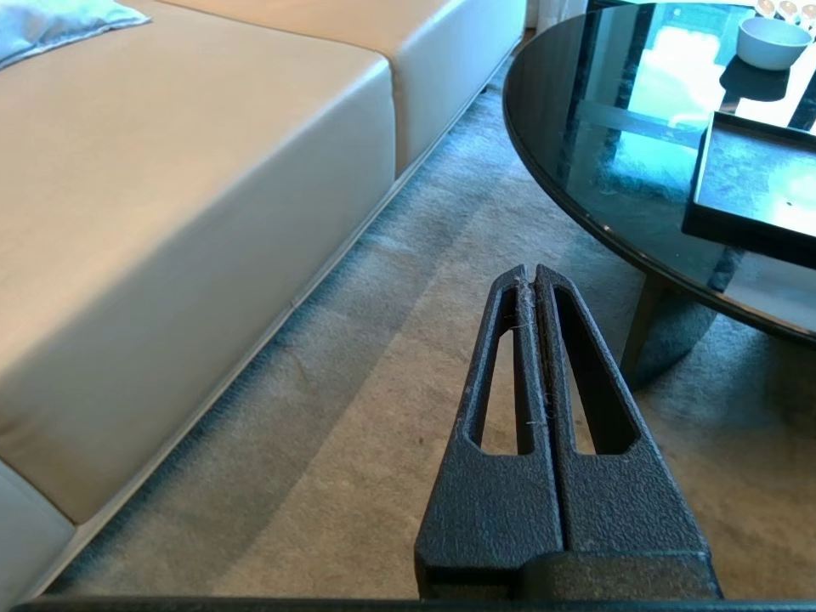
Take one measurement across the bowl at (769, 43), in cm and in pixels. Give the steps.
Real size ≈ 10.3 cm
Edges: (738, 38), (803, 49)
Apparent size = √((803 - 738)² + (49 - 38)²) = 66 px
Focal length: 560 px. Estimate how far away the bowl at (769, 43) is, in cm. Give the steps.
Distance = focal length × real size / apparent size = 560 × 10.3 / 66 = 87.4 cm
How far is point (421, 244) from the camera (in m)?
1.26
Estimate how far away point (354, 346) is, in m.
1.04
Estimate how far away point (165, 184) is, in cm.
63.8
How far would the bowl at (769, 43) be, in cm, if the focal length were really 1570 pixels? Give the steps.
Distance = focal length × real size / apparent size = 1570 × 10.3 / 66 = 245.0 cm
